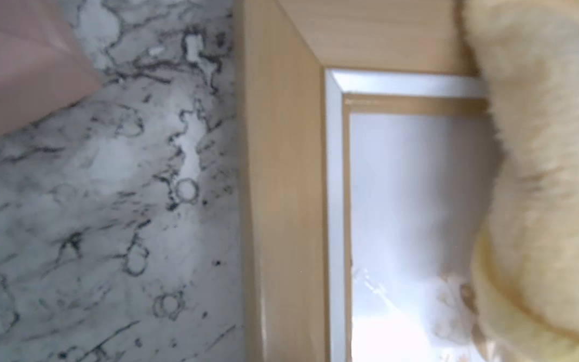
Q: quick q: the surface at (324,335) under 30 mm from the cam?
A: nope
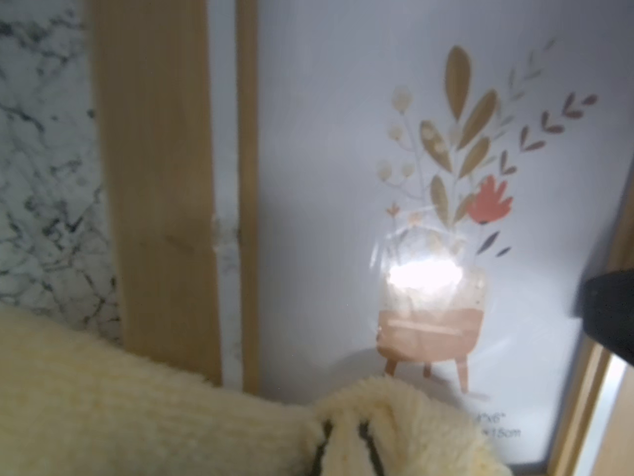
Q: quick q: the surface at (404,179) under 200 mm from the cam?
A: yep
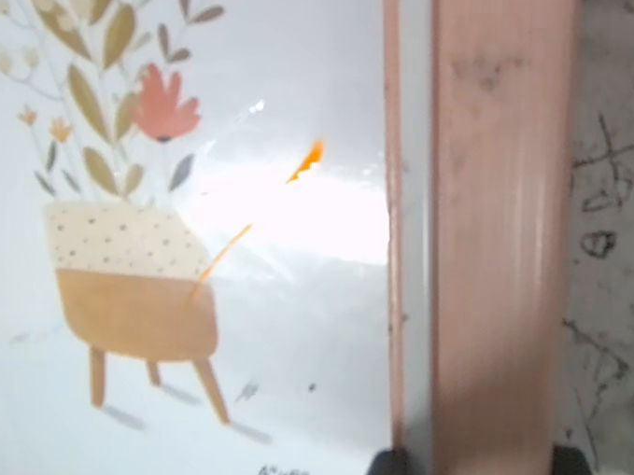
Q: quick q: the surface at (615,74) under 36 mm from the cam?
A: nope
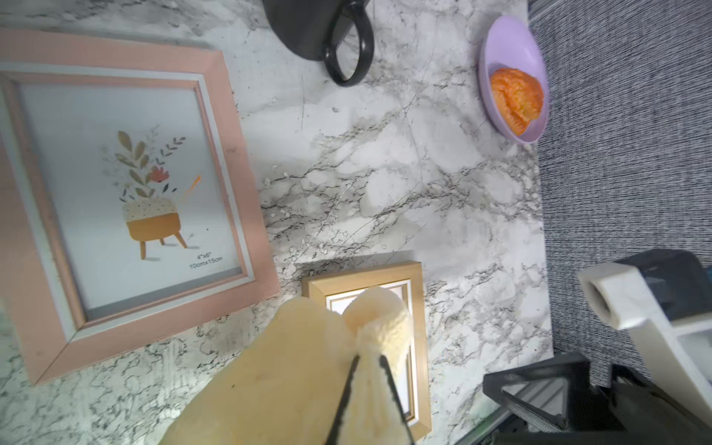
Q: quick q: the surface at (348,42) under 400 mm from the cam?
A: yep
